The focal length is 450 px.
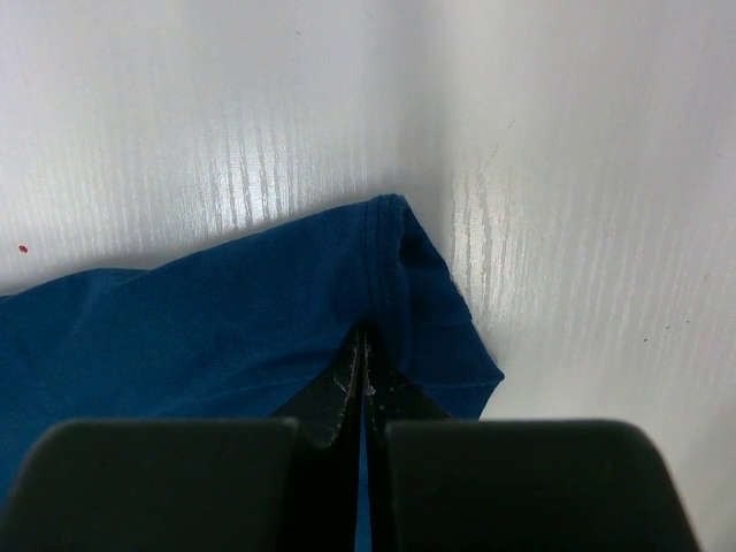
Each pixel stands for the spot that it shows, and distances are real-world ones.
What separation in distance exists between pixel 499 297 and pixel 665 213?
2.16 inches

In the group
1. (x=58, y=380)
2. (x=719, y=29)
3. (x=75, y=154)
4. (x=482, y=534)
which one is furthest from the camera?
(x=58, y=380)

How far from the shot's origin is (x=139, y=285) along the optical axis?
14.8cm

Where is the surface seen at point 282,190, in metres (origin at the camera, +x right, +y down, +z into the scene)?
(-0.026, -0.027, 0.139)

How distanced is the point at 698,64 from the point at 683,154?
0.078 feet

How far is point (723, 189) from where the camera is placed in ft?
0.431

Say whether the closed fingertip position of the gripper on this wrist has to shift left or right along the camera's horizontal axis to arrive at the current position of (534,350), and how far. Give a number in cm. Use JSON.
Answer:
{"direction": "right", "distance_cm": 5.9}

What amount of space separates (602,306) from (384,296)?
7.1 cm

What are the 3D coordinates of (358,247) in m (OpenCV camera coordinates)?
(-0.002, -0.009, 0.136)

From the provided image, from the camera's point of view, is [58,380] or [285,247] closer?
[285,247]

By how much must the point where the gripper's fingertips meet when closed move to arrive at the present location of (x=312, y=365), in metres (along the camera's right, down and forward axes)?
(-0.016, 0.009, 0.002)

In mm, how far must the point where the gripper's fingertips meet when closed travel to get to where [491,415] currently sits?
56

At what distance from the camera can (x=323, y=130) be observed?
133 millimetres

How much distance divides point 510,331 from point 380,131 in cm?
7.7

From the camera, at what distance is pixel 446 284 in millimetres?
142

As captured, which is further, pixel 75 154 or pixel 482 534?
pixel 75 154

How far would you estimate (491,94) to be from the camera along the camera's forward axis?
12.7cm

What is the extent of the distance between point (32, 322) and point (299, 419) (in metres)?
0.132

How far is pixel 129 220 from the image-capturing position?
14.6cm

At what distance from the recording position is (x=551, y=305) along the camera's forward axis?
146mm

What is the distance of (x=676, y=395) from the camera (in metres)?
0.153

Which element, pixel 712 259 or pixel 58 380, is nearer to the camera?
pixel 712 259

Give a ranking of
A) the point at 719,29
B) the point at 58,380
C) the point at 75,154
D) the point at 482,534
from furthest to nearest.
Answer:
the point at 58,380 > the point at 75,154 > the point at 719,29 > the point at 482,534

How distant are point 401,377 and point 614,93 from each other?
0.099 meters

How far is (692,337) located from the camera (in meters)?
0.146

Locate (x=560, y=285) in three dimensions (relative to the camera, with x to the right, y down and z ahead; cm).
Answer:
(6.2, 0.3, 14.3)

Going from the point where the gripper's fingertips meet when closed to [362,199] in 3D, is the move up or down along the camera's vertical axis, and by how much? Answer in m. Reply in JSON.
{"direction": "up", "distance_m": 0.045}
